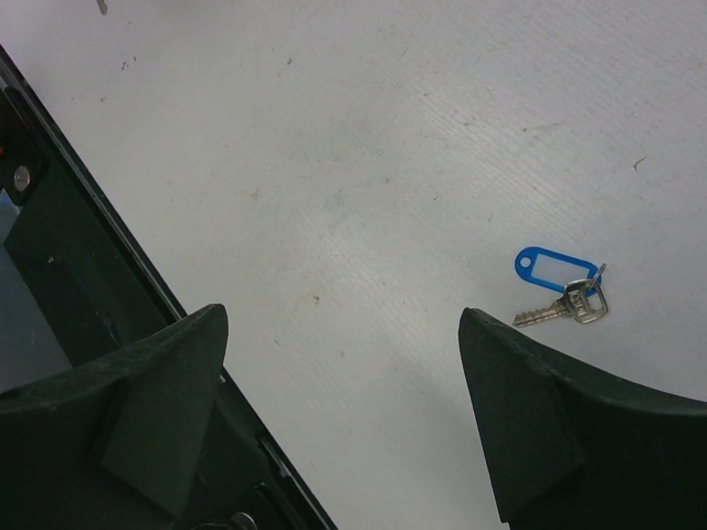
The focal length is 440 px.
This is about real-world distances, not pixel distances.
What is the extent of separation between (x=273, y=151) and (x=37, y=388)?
290mm

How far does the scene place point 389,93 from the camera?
1.012 feet

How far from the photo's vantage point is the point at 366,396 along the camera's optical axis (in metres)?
0.311

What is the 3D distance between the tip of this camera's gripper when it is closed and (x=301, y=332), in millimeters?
193

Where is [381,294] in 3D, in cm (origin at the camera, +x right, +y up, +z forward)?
(2.1, -2.2, 30.7)

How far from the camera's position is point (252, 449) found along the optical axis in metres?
0.354

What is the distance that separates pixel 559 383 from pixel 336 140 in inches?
10.80

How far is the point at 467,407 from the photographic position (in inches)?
11.02

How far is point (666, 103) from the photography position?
9.37 inches

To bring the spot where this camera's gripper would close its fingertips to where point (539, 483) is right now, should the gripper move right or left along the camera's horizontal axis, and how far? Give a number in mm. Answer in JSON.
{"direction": "right", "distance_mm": 41}

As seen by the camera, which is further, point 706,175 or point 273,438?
point 273,438

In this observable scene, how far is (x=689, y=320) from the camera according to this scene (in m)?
0.231

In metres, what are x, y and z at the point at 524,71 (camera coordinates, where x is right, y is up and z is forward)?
(0.108, 0.120, 0.270)

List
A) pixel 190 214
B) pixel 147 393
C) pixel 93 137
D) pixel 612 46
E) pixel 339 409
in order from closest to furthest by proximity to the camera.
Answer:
pixel 147 393, pixel 612 46, pixel 339 409, pixel 190 214, pixel 93 137

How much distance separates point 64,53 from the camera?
47.2cm

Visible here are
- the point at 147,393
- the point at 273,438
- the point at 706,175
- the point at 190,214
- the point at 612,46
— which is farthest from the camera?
the point at 190,214

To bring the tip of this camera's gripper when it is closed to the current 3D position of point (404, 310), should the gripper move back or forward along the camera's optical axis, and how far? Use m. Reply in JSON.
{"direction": "forward", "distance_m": 0.151}

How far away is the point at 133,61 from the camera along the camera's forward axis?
16.70 inches

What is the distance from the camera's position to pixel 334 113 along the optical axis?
327mm

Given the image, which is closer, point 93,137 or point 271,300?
point 271,300

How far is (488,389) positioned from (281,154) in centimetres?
27.5

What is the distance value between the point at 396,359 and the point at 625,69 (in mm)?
225

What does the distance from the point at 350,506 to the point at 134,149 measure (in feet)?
1.222

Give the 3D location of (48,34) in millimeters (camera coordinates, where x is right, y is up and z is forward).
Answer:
(-342, 258, 486)

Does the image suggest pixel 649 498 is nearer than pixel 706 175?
Yes

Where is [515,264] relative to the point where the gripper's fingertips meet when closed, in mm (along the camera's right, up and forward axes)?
(105, 18, 121)

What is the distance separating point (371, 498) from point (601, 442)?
27.9 cm
